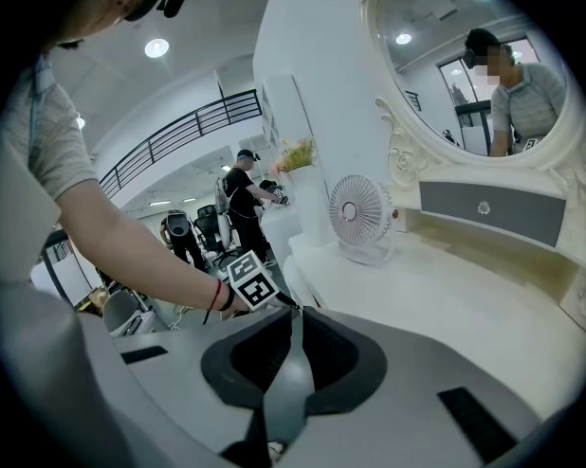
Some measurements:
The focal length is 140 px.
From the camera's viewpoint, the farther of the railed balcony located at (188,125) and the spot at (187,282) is the railed balcony located at (188,125).
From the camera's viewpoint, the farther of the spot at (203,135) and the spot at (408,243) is the spot at (203,135).
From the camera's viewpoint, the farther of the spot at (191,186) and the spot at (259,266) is the spot at (191,186).
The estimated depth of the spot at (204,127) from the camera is 2.64 metres.
